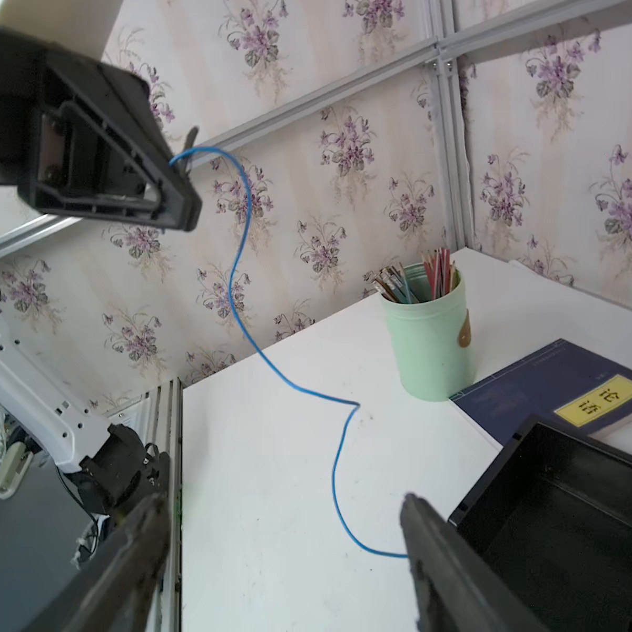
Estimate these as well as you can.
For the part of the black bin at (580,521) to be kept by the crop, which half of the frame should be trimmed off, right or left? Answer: Left
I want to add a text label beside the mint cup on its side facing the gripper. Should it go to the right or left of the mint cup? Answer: Left
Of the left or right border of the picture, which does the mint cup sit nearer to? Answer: Right
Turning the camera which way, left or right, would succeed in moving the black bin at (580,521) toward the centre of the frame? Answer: Right
